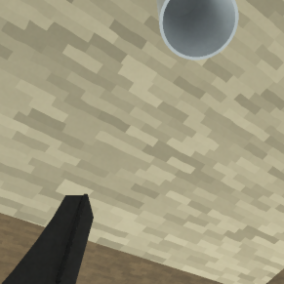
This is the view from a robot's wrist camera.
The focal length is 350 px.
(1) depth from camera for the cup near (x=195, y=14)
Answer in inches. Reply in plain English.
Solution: The distance from the camera to the cup near (x=195, y=14) is 15 inches.
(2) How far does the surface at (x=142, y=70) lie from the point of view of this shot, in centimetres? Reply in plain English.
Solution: The surface at (x=142, y=70) is at a depth of 45 centimetres.
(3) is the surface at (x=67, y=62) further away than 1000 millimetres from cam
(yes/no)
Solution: No
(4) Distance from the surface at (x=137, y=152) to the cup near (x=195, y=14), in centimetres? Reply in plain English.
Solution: The distance of the cup near (x=195, y=14) from the surface at (x=137, y=152) is about 22 centimetres.
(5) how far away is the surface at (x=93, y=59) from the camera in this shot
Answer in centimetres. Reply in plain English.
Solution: The camera is separated from the surface at (x=93, y=59) by 43 centimetres.
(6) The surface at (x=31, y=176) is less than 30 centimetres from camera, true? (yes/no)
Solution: No
